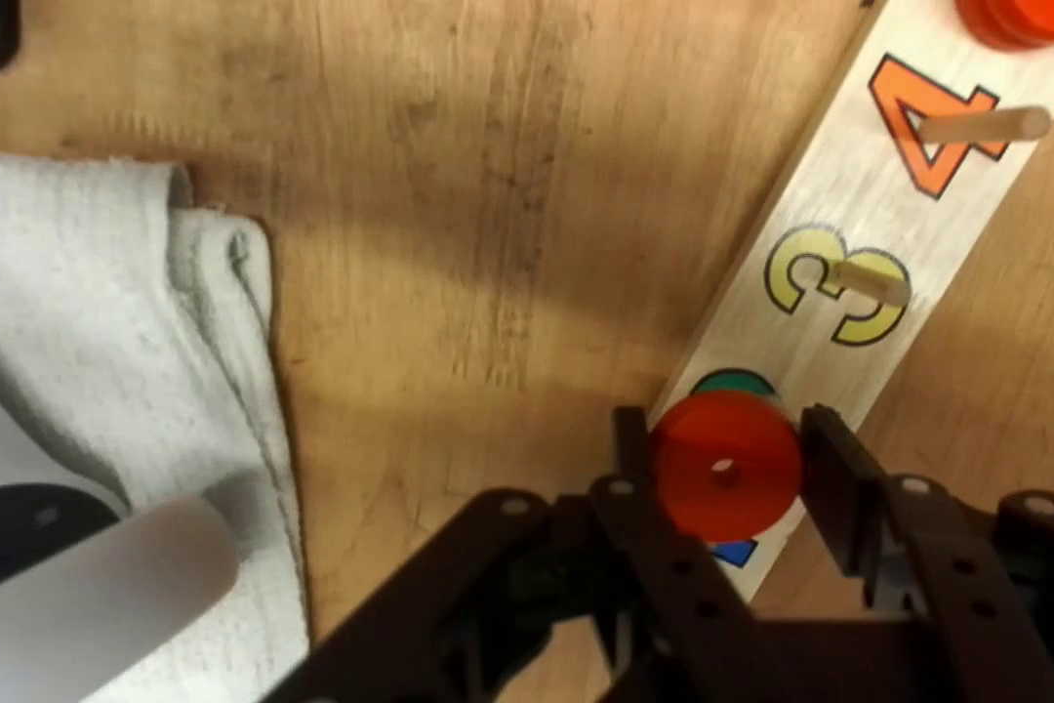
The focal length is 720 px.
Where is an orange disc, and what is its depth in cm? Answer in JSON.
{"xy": [725, 437], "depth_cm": 16.3}
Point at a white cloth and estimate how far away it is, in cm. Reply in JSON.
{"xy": [122, 281], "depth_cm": 17.8}
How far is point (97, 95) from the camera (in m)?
0.186
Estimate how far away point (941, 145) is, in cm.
18.7
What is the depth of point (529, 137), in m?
0.192
